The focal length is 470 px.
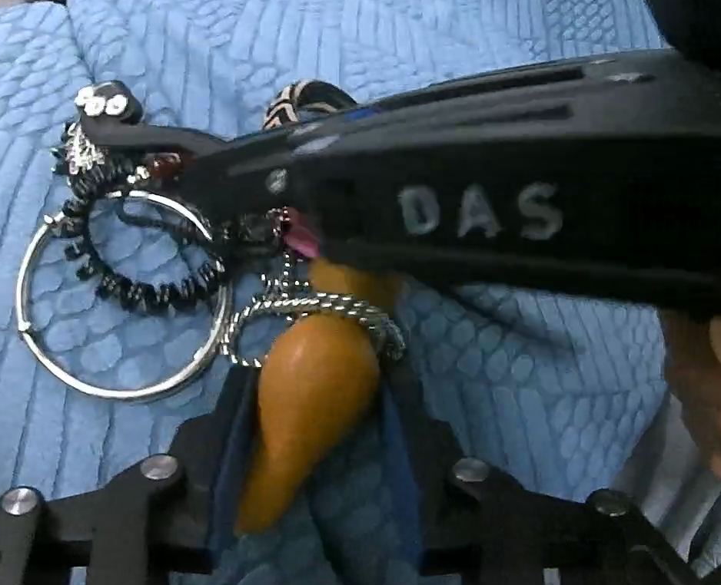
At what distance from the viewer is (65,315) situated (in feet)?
0.371

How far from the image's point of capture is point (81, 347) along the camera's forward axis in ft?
0.365

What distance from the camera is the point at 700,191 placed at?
3.0cm

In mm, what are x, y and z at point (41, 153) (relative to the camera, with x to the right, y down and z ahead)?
(-109, -47, 131)

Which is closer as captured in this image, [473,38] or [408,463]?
[408,463]

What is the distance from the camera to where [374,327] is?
0.118 metres

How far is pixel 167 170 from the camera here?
12.9 cm

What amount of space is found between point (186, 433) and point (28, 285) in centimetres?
7.1

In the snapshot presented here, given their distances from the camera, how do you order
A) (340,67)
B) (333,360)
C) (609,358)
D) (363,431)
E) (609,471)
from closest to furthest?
(333,360), (363,431), (609,471), (609,358), (340,67)

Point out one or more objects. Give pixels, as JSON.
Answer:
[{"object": "silver hoop", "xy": [74, 360]}, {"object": "silver rope chain", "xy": [323, 303]}, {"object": "orange bangle", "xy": [320, 368]}, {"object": "black beaded bracelet", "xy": [159, 291]}]

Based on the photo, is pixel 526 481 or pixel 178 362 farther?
pixel 526 481

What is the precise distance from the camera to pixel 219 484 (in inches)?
3.03

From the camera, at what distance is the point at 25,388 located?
0.331 ft

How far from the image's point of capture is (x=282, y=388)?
10.3cm

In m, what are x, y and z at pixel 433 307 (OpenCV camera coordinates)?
(0.025, 0.005, 0.161)

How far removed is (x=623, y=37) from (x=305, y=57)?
267mm

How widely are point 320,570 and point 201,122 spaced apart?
15.4 cm

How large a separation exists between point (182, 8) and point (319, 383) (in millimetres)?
198
